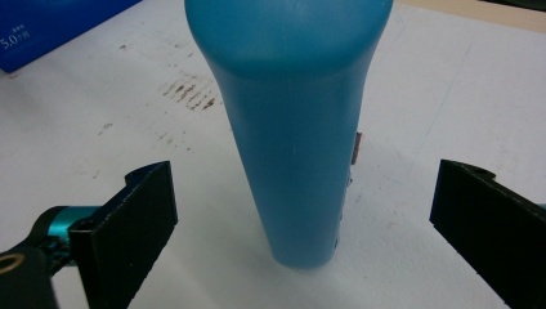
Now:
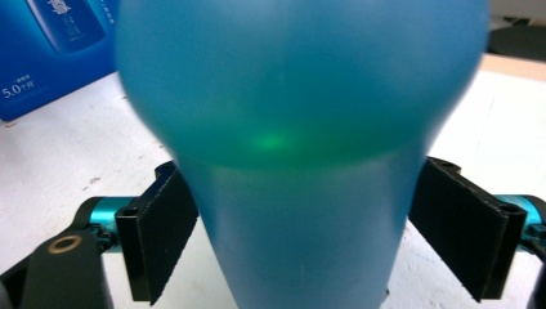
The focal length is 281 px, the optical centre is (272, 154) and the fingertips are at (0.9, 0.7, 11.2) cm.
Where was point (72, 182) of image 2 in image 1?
[87, 127]
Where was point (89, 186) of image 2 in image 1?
[104, 130]
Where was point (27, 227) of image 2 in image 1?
[56, 167]
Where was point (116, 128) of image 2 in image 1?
[119, 77]
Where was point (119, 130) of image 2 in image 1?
[122, 80]
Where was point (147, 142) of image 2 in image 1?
[151, 90]
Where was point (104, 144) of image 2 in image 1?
[111, 93]
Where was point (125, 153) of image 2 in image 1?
[132, 101]
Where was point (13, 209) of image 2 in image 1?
[39, 152]
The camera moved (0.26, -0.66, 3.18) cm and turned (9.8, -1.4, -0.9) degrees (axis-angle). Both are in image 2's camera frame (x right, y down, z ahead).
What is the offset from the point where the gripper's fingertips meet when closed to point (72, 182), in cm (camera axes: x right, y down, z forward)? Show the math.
Same point in image 1: (87, 127)
Lens distortion: small
Corrected for the turn = (87, 127) rotated by (-9.8, 1.4, 0.9) degrees = (97, 172)
Parallax in x = 97 - 72 = 25 px
Pixels from centre = 97 - 272 = -175 px
Depth = (focal length × move right - pixels from centre × move ahead) / parallax = (281 × 0.26 - (-175) × 3.18) / 25 = (73.06 - (-556.5)) / 25 = 629.56 / 25 = 25.2 cm
Right of the camera ≈ -18.1 cm
Down from the camera ≈ 2.5 cm
From the fingertips = (right, down, depth) - fingertips = (-18.1, 2.5, 25.2) - (0.9, 0.7, 11.2) = (-19.0, 1.8, 14.0) cm
Between the fingers? no
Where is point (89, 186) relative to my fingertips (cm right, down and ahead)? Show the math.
Same point in image 1: (104, 130)
Lens distortion: small
Corrected for the turn = (104, 130) rotated by (-9.8, 1.4, 0.9) degrees = (113, 176)
Parallax in x = 113 - 89 = 24 px
Pixels from centre = 113 - 272 = -159 px
Depth = (focal length × move right - pixels from centre × move ahead) / parallax = (281 × 0.26 - (-159) × 3.18) / 24 = (73.06 - (-505.62)) / 24 = 578.68 / 24 = 24.1 cm
Right of the camera ≈ -15.9 cm
Down from the camera ≈ 2.8 cm
From the fingertips = (right, down, depth) - fingertips = (-15.9, 2.8, 24.1) - (0.9, 0.7, 11.2) = (-16.8, 2.1, 12.9) cm
Between the fingers? no
